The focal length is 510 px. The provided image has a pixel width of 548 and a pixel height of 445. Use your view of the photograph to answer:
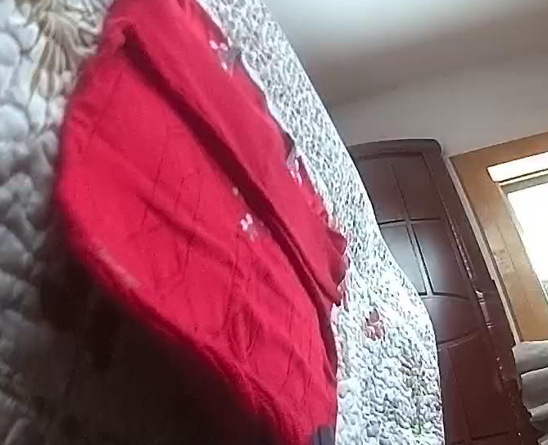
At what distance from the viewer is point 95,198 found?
265 mm

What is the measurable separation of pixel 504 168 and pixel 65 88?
2119 millimetres

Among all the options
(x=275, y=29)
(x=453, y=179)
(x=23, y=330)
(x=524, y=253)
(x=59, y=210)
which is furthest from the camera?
(x=453, y=179)

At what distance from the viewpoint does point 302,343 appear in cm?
47.8

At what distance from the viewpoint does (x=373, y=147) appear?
2.172 m

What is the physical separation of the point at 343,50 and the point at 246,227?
211.0cm

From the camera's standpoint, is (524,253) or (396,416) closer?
(396,416)

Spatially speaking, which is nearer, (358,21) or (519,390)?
(519,390)

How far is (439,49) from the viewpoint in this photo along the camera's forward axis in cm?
237.1

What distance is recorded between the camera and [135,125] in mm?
320

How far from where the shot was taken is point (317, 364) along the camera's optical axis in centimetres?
49.9

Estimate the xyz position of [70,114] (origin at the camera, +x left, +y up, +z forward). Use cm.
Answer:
(11.1, 6.3, 25.9)

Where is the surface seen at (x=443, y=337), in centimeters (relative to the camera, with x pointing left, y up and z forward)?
(-56.1, -36.9, 156.2)

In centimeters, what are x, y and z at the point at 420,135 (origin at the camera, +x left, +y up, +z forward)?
(-68.7, 43.0, 230.5)

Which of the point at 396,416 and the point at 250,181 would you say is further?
the point at 396,416

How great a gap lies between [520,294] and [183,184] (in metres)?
1.651

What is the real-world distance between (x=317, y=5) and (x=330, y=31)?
16.3cm

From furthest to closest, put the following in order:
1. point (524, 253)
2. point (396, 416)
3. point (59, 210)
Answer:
point (524, 253)
point (396, 416)
point (59, 210)

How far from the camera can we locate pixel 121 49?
32.7 cm

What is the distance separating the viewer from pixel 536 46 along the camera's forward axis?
7.600 ft

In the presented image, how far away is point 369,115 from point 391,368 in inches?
72.26

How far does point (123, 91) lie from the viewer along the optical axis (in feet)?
1.041

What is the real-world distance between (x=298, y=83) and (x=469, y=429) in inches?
45.73
